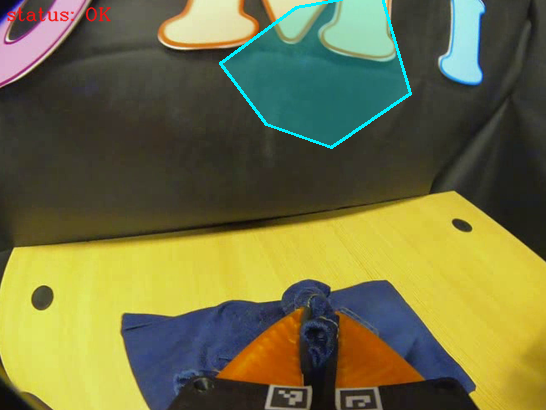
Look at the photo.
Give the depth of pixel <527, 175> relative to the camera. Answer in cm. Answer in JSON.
{"result_cm": 46.4}

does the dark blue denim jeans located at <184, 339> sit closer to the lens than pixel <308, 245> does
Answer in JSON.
{"result": true}

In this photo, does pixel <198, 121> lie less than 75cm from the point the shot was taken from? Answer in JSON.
{"result": true}

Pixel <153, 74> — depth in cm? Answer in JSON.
{"result_cm": 25.4}

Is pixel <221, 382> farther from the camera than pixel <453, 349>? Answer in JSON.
{"result": false}

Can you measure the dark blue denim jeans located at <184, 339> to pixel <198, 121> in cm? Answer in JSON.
{"result_cm": 30.0}

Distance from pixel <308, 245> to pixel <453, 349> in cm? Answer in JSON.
{"result_cm": 29.6}

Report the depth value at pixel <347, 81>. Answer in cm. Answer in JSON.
{"result_cm": 33.5}

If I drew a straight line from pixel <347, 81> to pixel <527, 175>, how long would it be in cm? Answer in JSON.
{"result_cm": 59.0}

